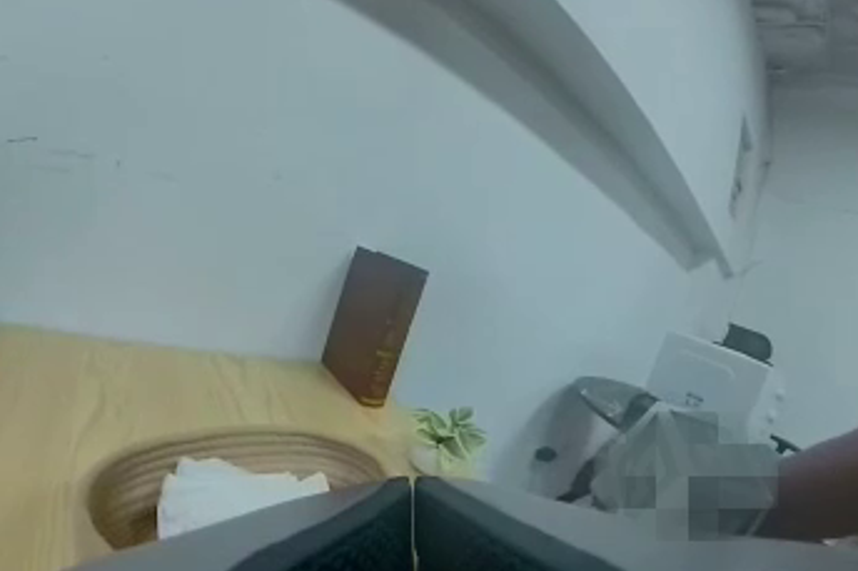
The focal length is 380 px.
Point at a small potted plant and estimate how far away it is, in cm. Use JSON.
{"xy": [450, 437], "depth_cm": 41.9}
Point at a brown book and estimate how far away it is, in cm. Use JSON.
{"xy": [382, 287], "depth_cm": 56.8}
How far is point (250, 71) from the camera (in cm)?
46.4
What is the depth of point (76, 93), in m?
0.348
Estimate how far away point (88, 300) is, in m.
0.430
